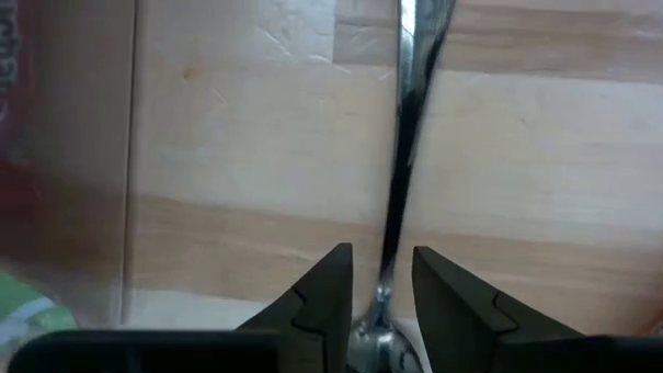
Point to the thin shiny metal utensil.
Answer:
408,121
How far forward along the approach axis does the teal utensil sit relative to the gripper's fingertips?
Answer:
no teal utensil visible
